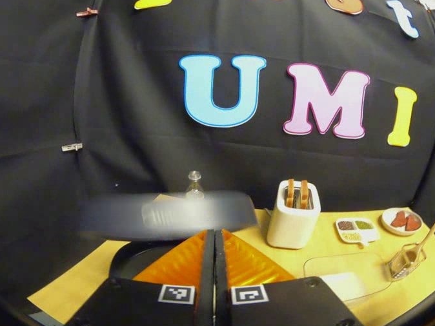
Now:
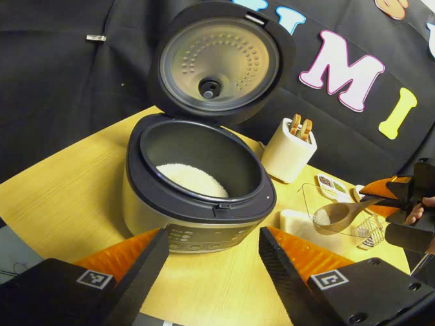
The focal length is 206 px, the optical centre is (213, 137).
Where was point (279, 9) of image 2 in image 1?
[234, 61]
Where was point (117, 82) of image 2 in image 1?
[111, 183]
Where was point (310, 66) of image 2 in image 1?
[290, 112]
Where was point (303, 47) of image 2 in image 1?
[276, 95]
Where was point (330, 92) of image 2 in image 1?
[322, 131]
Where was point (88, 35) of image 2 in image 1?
[62, 146]
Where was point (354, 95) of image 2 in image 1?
[349, 122]
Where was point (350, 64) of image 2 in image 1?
[331, 91]
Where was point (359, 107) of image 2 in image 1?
[359, 133]
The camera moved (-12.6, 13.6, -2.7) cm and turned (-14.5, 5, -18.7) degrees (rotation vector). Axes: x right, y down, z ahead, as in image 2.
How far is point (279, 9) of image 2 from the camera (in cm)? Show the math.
In image 1: (234, 61)
Lens distortion: too large to triangulate
Estimated depth ≈ 67.4 cm
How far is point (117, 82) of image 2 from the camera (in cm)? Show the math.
In image 1: (111, 183)
Lens distortion: too large to triangulate
Estimated depth ≈ 81.8 cm
